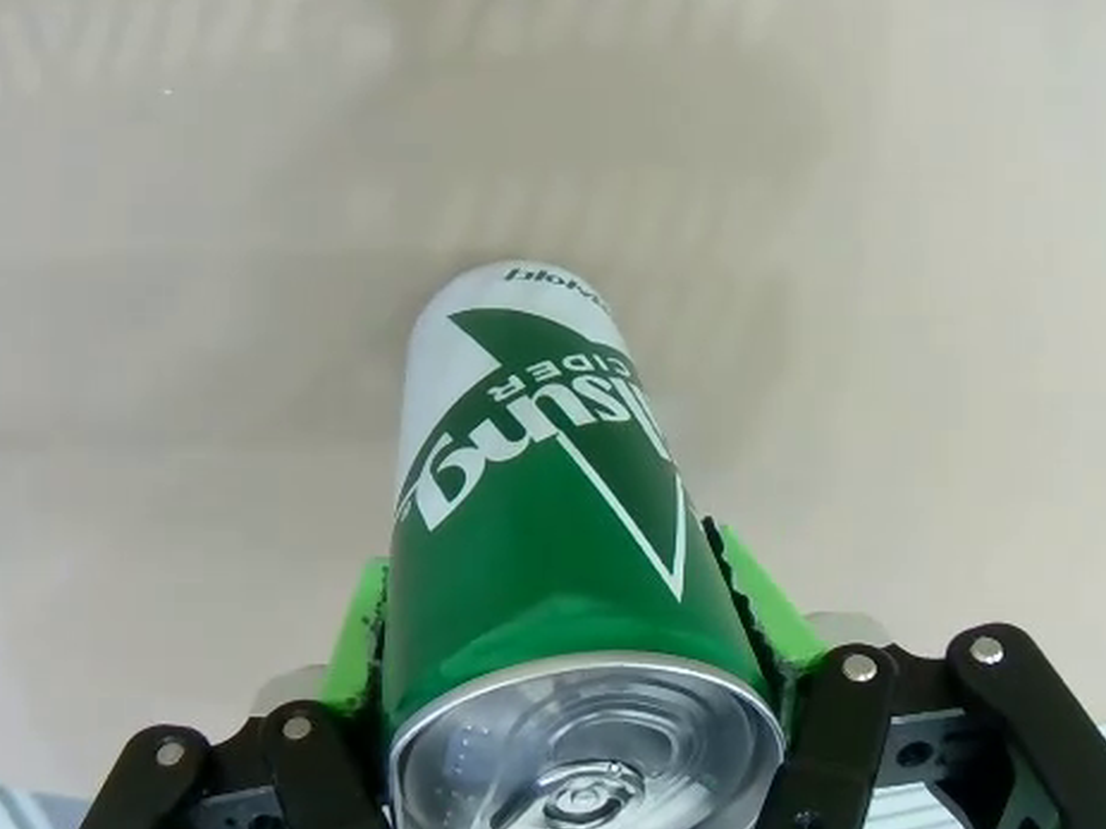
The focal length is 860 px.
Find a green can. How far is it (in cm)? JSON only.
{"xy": [581, 722], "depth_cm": 9.8}
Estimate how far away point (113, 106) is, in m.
0.188
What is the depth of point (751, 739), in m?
0.101
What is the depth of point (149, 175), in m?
0.196
